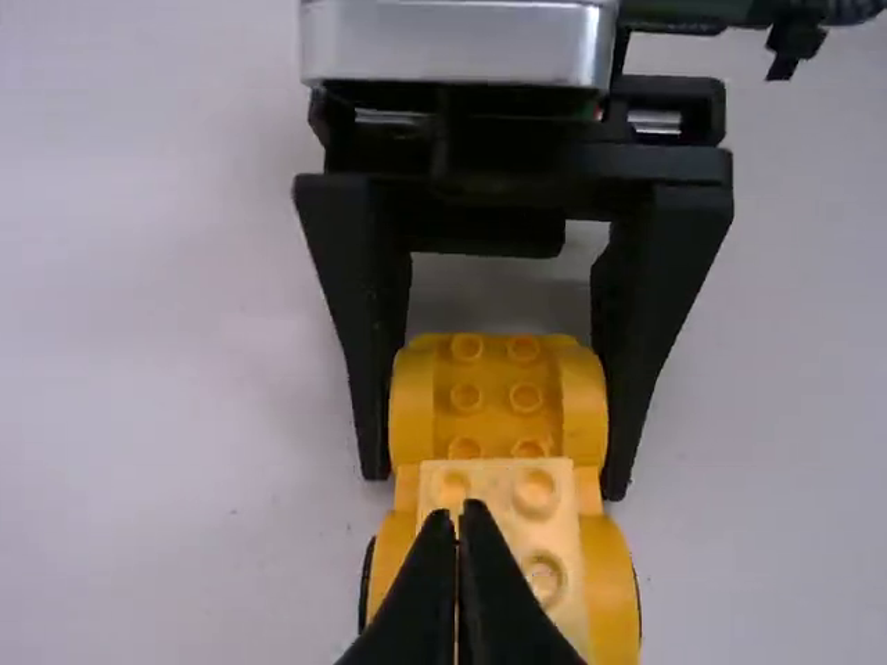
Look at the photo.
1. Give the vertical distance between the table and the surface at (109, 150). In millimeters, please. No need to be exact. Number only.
0
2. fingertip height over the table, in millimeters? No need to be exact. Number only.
56
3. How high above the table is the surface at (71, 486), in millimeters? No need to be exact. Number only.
0
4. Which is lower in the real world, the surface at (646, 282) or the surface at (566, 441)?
surface at (566, 441)
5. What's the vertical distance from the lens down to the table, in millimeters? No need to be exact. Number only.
153
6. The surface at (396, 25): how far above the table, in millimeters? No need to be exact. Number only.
116
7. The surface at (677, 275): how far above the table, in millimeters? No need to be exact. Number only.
61
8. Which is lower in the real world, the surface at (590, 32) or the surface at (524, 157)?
surface at (524, 157)
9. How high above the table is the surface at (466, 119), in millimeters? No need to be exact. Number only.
84
